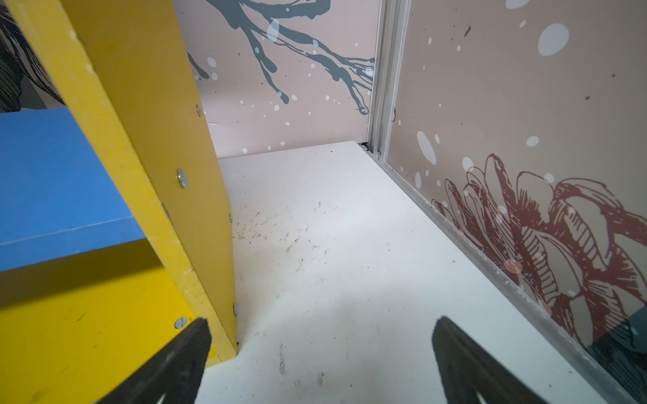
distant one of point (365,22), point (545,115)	Point (365,22).
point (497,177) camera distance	277 mm.
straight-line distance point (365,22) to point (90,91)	457 mm.
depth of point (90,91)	72 mm.
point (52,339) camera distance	185 mm.
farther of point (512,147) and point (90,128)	Point (512,147).
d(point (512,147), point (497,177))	38 mm.
